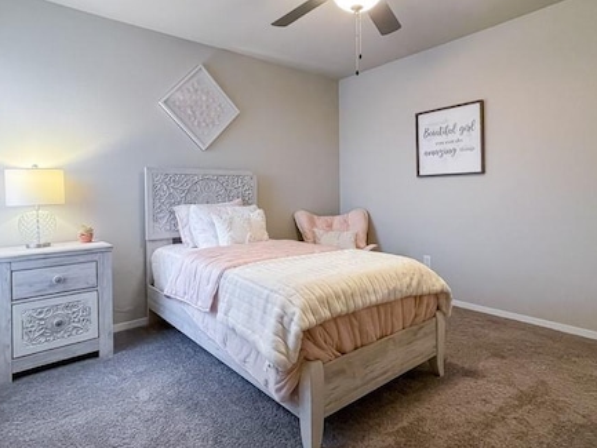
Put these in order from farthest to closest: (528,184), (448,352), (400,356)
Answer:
(528,184), (448,352), (400,356)

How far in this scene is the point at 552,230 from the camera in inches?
114

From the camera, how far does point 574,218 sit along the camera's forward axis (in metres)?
2.78

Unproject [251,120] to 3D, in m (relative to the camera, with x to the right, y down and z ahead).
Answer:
(-0.51, -1.12, 3.80)

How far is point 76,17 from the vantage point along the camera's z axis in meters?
2.75

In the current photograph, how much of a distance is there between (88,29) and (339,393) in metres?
3.22

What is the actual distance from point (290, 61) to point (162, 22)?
141cm

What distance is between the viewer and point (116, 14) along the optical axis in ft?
9.26

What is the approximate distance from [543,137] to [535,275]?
3.75 feet

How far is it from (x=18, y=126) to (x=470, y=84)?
148 inches

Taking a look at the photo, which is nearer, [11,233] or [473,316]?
[11,233]

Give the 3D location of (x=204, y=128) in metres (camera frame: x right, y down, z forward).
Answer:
(-0.92, -0.93, 3.43)

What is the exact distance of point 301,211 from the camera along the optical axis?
4.18 metres

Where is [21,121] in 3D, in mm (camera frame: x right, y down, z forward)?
(-2026, -746, 2564)

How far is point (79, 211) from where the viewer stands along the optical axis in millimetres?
2827

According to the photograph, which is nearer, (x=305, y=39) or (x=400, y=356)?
(x=400, y=356)

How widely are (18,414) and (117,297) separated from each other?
1.22m

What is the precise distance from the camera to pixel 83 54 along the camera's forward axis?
2.80m

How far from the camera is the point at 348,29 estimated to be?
3.10 metres

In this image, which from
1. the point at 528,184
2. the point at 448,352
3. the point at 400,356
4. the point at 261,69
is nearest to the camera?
the point at 400,356

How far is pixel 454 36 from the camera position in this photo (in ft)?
10.8

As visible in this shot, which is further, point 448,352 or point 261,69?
point 261,69

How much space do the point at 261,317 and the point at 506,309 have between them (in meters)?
2.56
